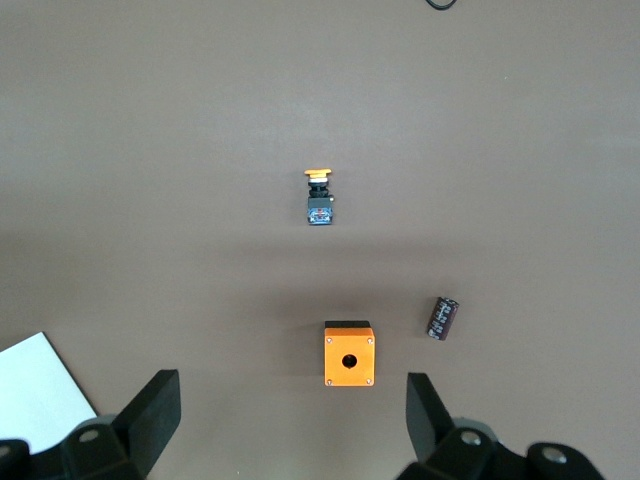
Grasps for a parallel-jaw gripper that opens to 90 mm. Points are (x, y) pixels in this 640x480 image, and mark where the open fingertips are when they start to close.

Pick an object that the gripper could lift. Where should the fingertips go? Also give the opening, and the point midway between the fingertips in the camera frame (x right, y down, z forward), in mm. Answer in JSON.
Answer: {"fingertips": [[426, 310], [454, 322]], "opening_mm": 50, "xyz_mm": [185, 118, 605]}

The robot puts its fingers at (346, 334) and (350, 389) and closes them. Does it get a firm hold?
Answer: No

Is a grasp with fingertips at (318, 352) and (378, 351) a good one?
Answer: Yes

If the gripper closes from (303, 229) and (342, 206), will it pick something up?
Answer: Yes

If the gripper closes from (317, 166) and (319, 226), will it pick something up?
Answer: Yes

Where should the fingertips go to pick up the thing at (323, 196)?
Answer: [[301, 197], [339, 195]]

